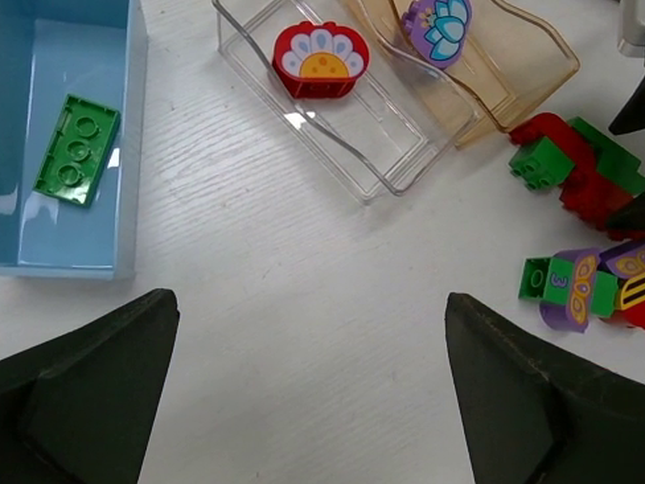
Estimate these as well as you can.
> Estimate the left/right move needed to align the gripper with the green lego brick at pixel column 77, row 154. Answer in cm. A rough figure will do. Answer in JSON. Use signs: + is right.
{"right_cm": -15}
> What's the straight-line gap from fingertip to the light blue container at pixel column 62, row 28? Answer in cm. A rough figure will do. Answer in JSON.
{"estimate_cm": 29}
